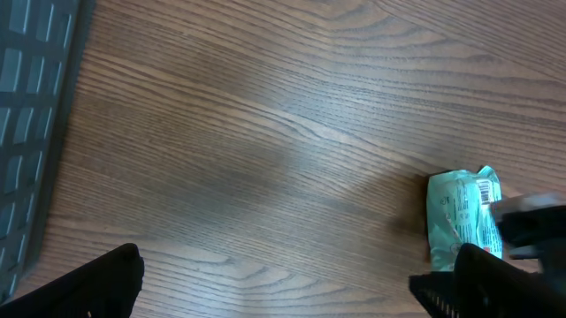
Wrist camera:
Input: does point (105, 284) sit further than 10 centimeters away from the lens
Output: No.
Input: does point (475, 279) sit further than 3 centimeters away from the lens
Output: Yes.
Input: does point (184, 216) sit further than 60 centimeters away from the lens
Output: No.
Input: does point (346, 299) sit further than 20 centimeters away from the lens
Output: Yes.
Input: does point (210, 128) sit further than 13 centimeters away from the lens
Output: Yes.
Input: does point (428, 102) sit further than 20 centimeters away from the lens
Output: Yes.
